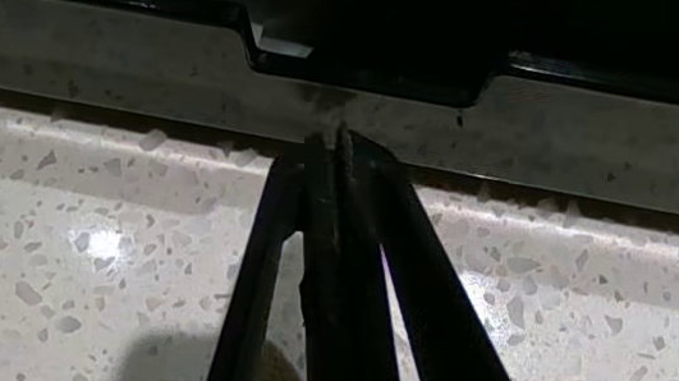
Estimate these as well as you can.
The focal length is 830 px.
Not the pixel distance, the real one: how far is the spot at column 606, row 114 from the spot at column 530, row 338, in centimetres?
5.6 centimetres.
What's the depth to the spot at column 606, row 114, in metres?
0.145 metres.
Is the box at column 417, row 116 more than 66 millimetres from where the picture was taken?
Yep.
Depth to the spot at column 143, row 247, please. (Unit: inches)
7.2 inches.
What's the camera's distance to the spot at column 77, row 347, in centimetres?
17.5 centimetres.
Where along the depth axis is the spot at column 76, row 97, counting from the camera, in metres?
0.178 metres.
